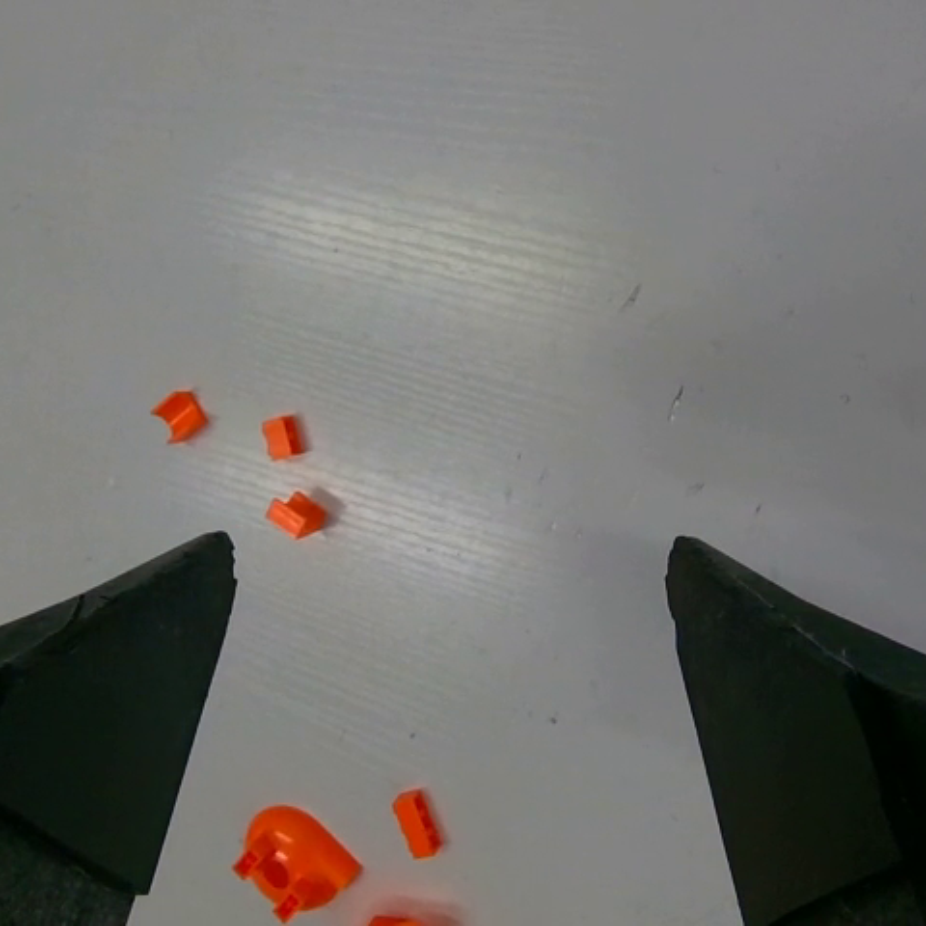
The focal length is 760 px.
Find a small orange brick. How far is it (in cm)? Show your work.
Pixel: (413, 811)
Opposite edges: (405, 791), (431, 856)
Size in the image = sqrt((431 - 405)**2 + (856 - 791)**2) = 70 px
Real size ~ 2.6 cm
Depth = focal length * real size / size in the image = 760 * 2.6 / 70 = 28.2 cm
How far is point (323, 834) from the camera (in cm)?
31.5
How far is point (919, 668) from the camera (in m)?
0.083
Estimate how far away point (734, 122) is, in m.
0.229
